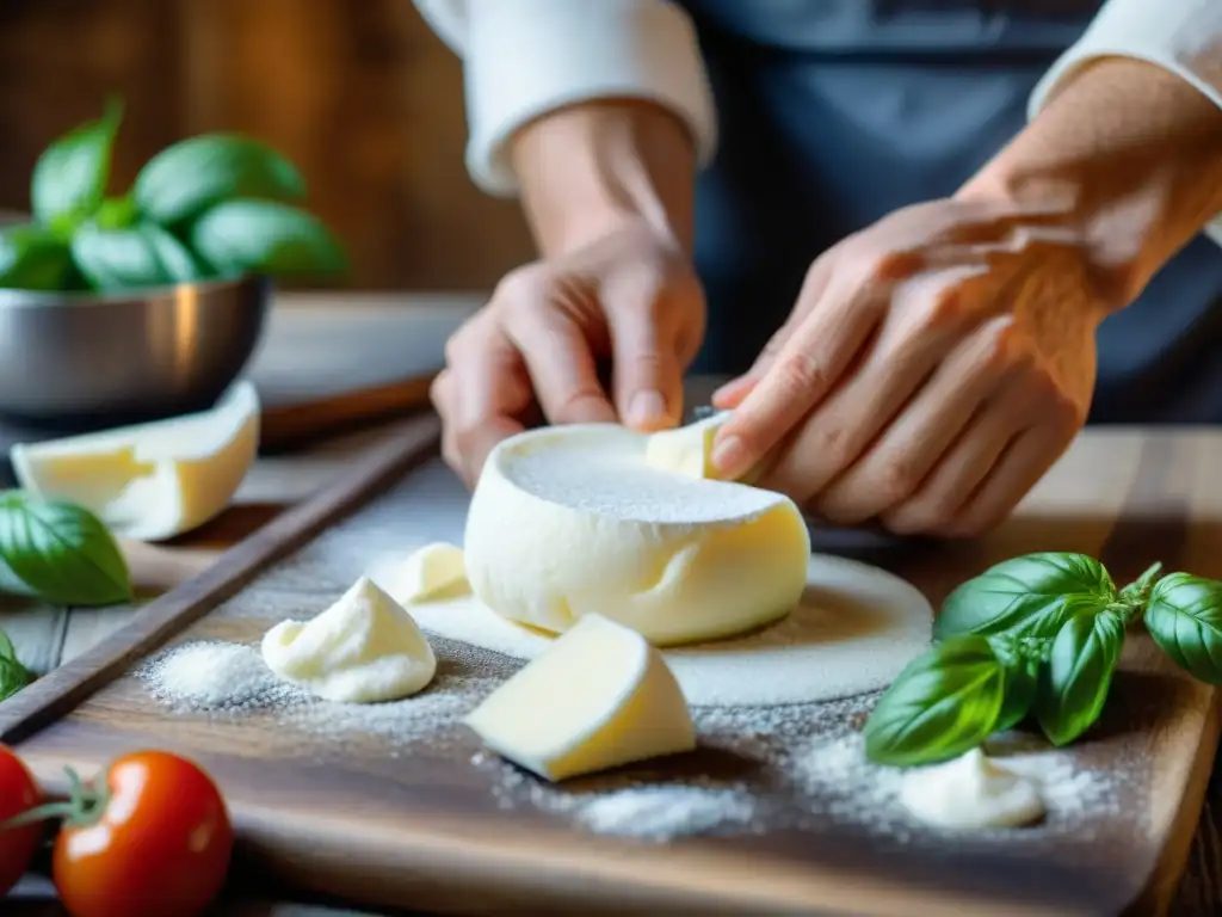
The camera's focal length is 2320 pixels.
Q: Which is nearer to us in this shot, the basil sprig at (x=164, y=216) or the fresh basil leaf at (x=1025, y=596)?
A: the fresh basil leaf
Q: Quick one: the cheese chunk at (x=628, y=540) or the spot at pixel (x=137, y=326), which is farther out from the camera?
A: the spot at pixel (x=137, y=326)
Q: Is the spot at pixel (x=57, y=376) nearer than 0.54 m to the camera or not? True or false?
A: false
